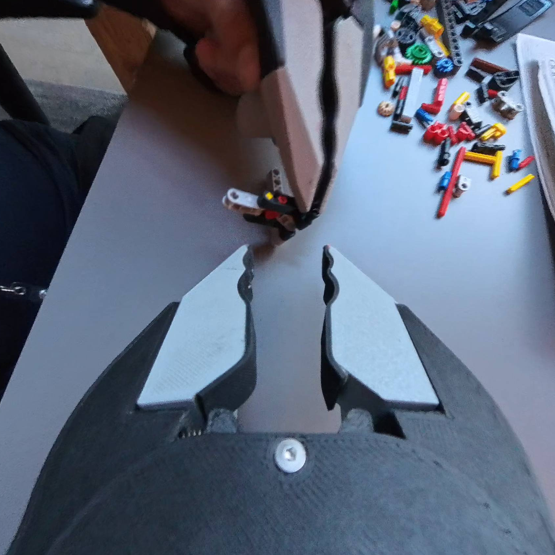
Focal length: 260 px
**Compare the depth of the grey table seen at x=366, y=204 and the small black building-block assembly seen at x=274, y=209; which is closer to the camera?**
the small black building-block assembly

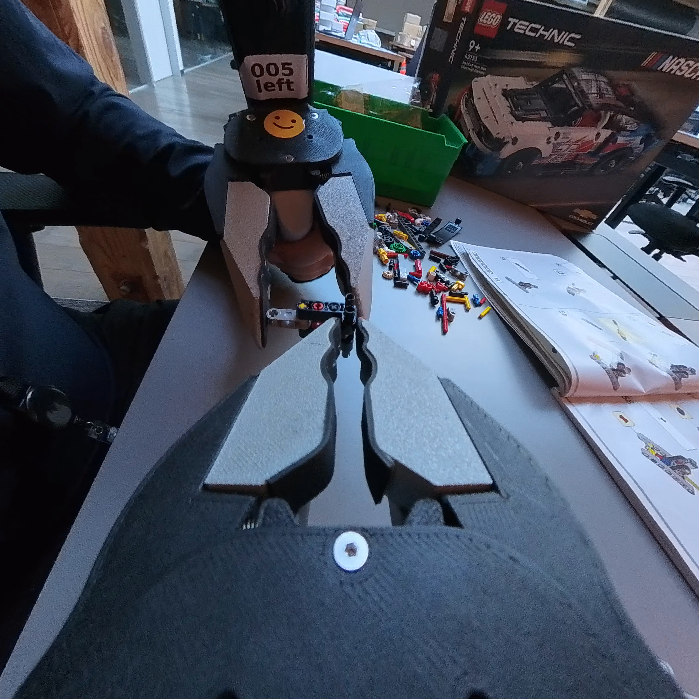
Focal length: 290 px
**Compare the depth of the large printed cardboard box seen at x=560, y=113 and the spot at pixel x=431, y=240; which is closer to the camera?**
the spot at pixel x=431, y=240

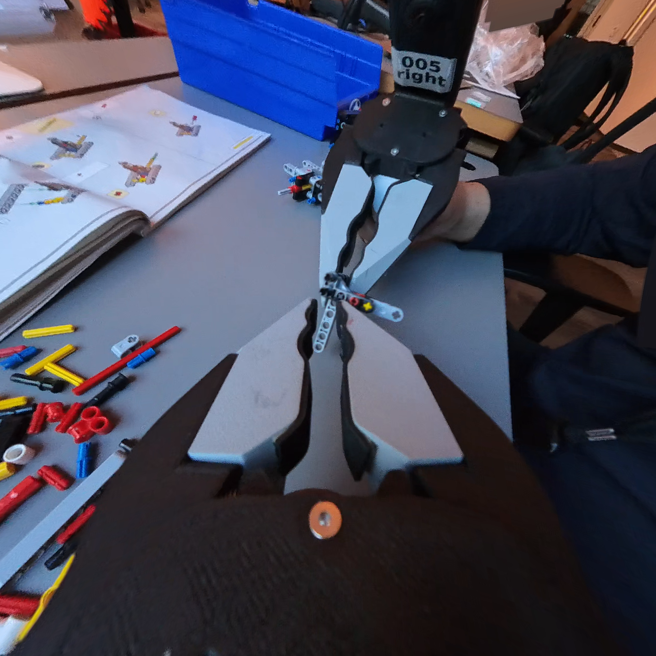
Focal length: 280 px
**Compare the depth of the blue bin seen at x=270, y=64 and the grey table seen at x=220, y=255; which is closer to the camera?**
the grey table

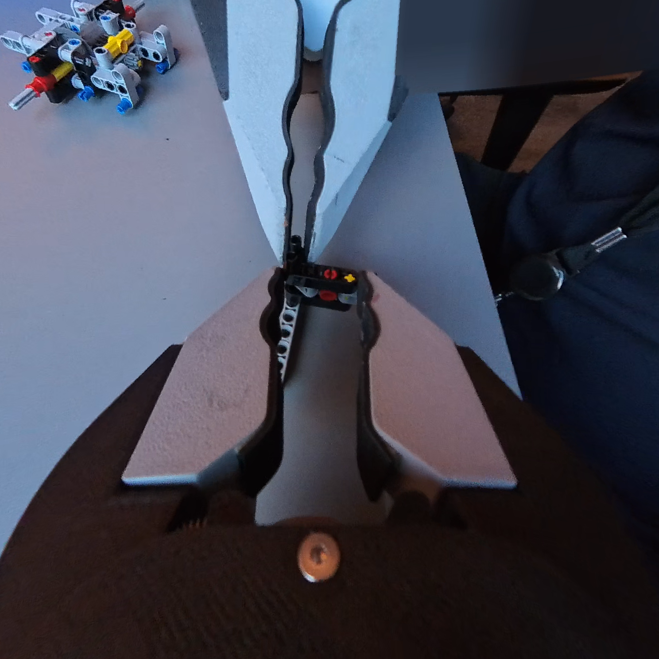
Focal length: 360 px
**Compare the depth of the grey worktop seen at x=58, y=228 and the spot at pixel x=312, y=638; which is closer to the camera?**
the spot at pixel x=312, y=638

